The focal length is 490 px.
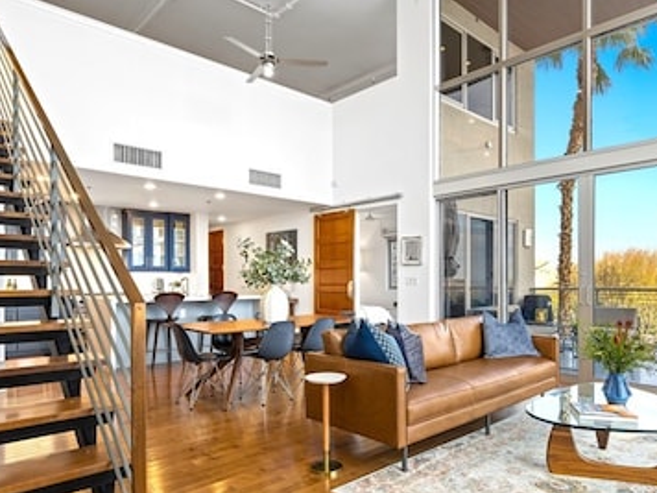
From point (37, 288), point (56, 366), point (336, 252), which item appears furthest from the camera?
point (336, 252)

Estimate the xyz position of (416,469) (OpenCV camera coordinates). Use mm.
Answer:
(557, 1410, 2990)

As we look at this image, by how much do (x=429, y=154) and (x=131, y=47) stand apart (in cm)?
395

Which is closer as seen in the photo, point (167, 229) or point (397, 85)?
point (397, 85)

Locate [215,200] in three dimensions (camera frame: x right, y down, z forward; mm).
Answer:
(-1751, -699, 7903)

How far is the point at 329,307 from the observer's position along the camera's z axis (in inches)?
334

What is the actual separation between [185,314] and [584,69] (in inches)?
235

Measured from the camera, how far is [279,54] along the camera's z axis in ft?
32.3

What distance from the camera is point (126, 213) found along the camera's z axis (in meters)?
8.74

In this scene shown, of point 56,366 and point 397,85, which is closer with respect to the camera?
point 56,366

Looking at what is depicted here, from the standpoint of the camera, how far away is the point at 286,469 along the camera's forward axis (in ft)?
10.0

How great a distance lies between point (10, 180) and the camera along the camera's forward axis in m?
4.00

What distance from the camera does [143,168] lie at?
624 centimetres

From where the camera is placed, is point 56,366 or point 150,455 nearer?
point 56,366

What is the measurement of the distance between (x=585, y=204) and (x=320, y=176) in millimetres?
4196

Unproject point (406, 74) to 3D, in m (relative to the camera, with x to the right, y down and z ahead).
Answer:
(1.15, -2.44, 7.15)

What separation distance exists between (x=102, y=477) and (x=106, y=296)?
2.60 feet

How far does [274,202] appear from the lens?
807 centimetres

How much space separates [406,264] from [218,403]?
337 cm

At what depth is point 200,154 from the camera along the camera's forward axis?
22.2ft

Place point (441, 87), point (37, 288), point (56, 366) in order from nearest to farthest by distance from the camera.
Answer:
point (56, 366)
point (37, 288)
point (441, 87)

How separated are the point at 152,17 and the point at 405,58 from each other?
4353 millimetres

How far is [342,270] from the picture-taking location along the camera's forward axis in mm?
8170
